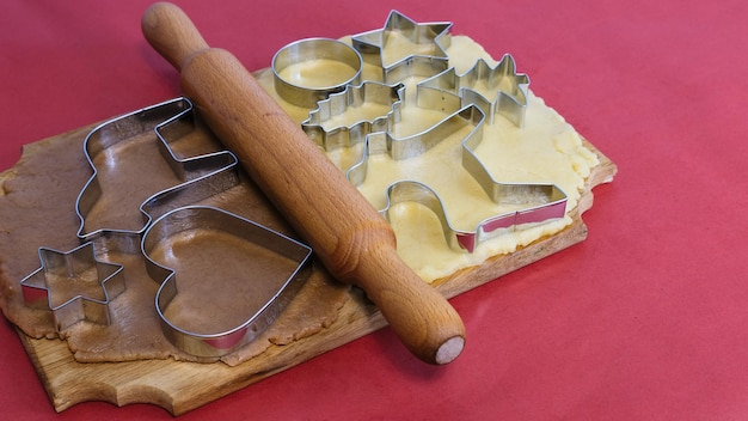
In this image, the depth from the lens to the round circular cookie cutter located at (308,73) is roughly 111.8 centimetres.
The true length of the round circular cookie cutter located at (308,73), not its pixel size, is 6.8 centimetres.
